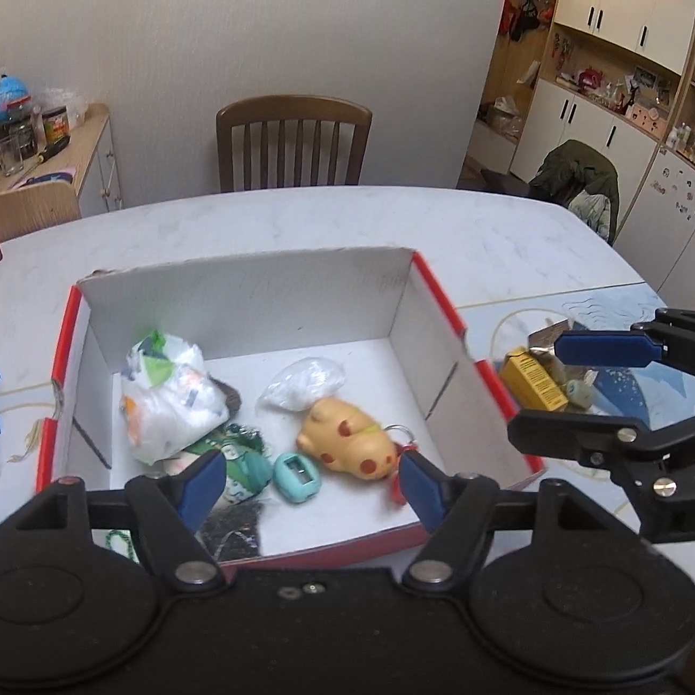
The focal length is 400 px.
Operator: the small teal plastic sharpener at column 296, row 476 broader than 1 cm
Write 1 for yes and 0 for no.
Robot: 1
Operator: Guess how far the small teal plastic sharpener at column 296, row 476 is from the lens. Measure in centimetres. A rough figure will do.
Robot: 27
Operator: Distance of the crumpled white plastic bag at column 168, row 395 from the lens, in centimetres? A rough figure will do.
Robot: 24
